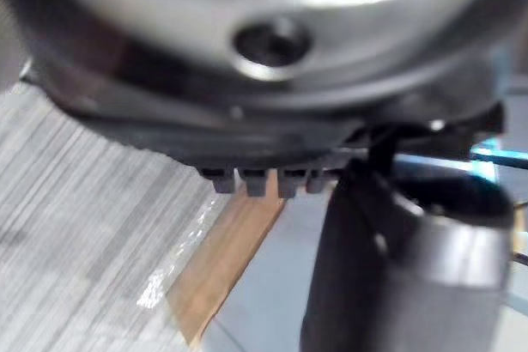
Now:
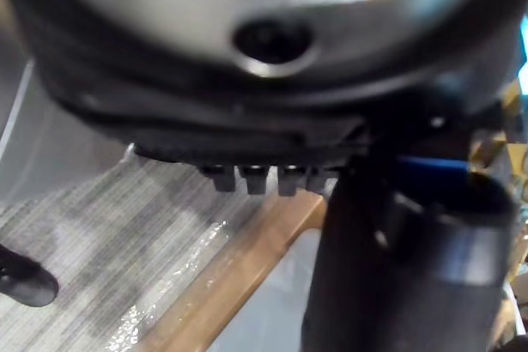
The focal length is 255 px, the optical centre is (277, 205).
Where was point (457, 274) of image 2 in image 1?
moved
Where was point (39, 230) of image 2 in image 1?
[64, 218]
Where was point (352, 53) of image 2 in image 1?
moved
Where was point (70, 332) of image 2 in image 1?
[107, 298]
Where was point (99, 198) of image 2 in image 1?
[111, 183]
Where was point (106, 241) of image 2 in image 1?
[123, 219]
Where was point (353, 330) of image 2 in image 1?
on the gripper
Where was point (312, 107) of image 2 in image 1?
on the gripper
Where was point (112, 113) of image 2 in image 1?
on the gripper
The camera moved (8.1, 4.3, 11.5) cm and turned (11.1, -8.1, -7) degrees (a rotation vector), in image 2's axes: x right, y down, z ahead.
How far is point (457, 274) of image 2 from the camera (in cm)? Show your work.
In image 1: it moved, so can't triangulate
Depth ≈ 4.2 cm
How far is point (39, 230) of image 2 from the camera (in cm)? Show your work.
In image 1: (64, 218)
Lens distortion: small
Corrected for the turn = (64, 218) rotated by (-11.1, 8.1, 7) degrees = (113, 243)
Disparity in x = 113 - 39 = 74 px
Pixels from centre = 113 - 277 = -164 px
Depth = (focal length * move right - pixels from centre * move ahead) / disparity = (255 * 8.1 - (-164) * 11.5) / 74 = (2065.5 - (-1886)) / 74 = 3951.5 / 74 = 53.4 cm
